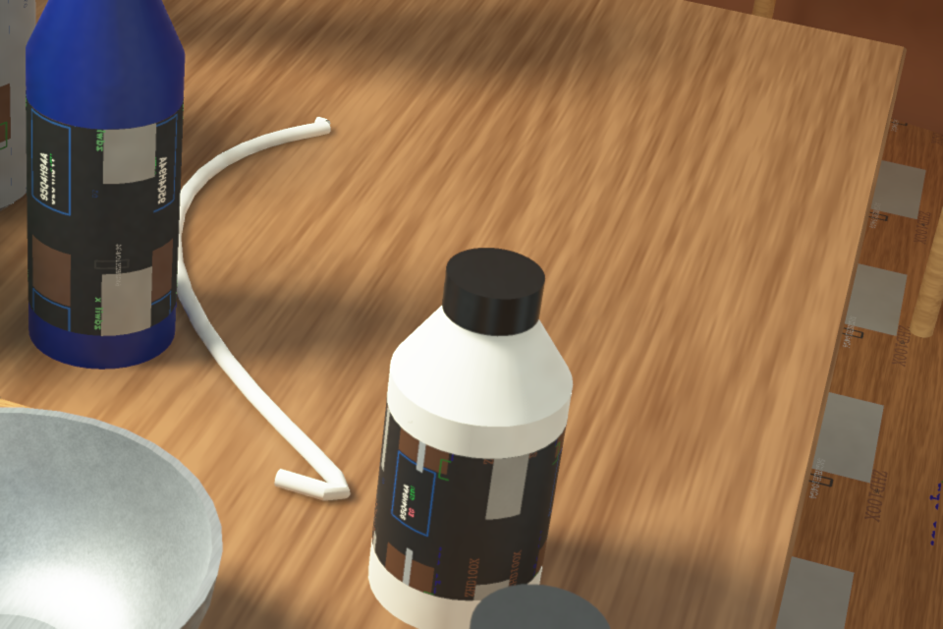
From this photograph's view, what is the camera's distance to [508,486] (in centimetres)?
58.4

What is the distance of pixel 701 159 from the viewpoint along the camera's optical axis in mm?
924

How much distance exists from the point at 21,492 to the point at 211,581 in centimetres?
9.6

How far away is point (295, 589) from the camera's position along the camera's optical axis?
0.624m

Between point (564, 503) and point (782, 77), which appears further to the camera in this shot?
point (782, 77)

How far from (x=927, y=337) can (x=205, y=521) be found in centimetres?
180.9

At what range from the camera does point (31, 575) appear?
1.973 ft

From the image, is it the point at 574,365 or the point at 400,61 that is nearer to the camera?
the point at 574,365

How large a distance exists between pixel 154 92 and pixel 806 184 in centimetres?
36.7

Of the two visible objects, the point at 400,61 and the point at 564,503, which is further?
the point at 400,61

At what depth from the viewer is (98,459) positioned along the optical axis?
0.600 metres

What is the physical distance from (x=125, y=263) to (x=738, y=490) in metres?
0.237

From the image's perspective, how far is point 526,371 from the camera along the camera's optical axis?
22.60 inches

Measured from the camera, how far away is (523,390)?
57.3 centimetres

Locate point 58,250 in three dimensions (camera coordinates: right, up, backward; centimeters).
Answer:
(-14.9, 2.3, -69.3)

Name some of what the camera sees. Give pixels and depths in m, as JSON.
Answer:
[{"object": "bottle", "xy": [470, 445], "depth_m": 0.574}]

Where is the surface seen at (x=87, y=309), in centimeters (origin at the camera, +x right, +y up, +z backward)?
(-14.1, 0.2, -70.3)

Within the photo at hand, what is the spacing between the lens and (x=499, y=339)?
1.873 feet
